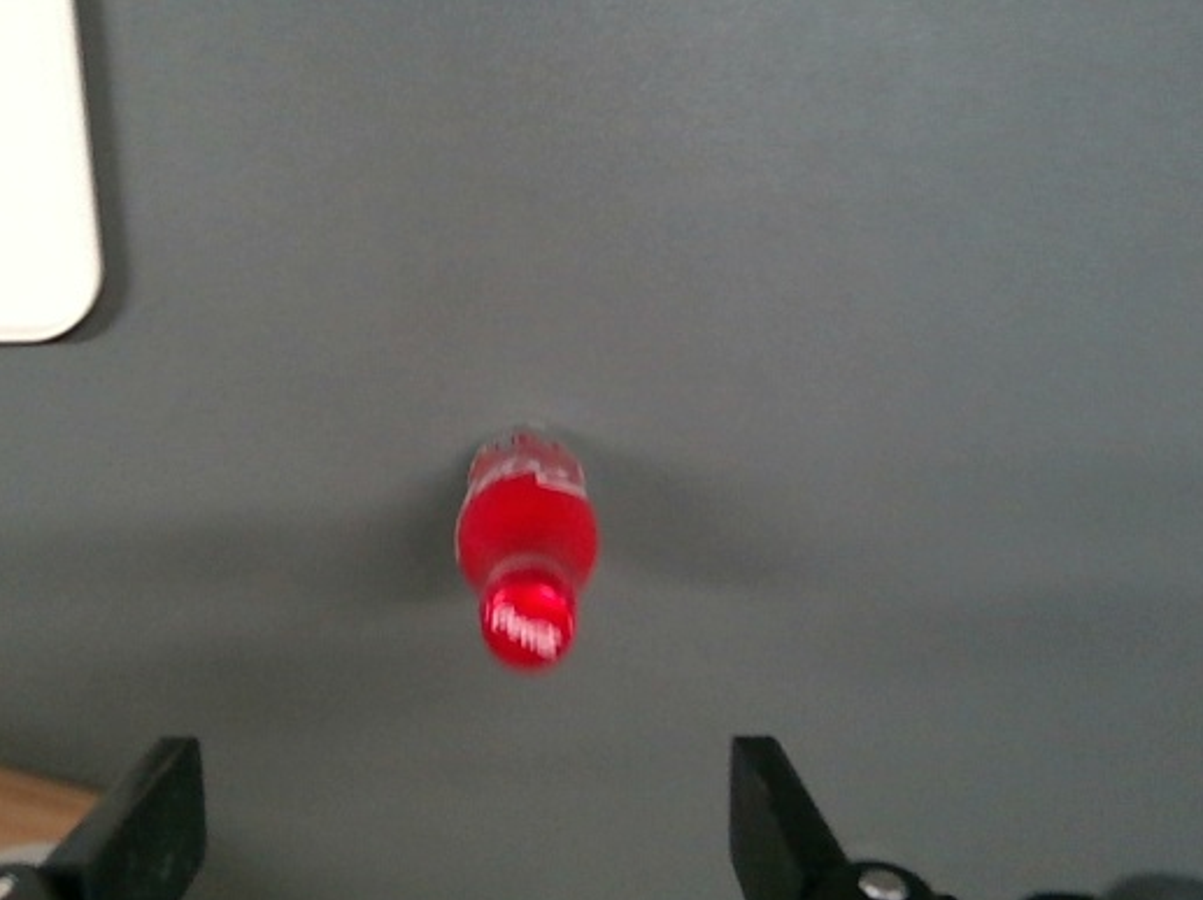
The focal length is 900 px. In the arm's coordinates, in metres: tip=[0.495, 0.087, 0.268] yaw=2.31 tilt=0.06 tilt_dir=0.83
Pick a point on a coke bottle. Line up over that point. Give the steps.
Coke bottle: at (522, 547)
Where the gripper would land: (482, 525)
Offset right in the image ~ 0.013 m
Offset up in the image ~ 0.000 m
Image right, in the arm's axes = (cos(yaw), sin(yaw)) = (cos(2.31), sin(2.31)) = (-0.674, 0.739)
Image up, in the arm's axes = (-sin(yaw), cos(yaw)) = (-0.739, -0.674)
Move = offset right * image right + offset up * image up = 0.013 * (-0.674, 0.739) + 0.000 * (-0.739, -0.674) = (-0.009, 0.010) m
New position = tip + move = (0.495, 0.087) + (-0.009, 0.010) = (0.486, 0.097) m
Length of the move = sqrt((-0.009)**2 + 0.010**2) = 0.013 m
Already lined up (within 0.02 m)? 0.013 < 0.02, so yes
